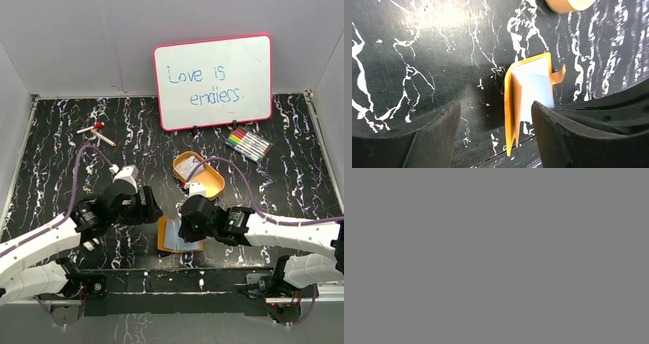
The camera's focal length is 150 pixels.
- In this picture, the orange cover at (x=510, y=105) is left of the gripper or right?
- Right
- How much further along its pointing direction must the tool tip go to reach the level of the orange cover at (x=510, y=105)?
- 0.022 m
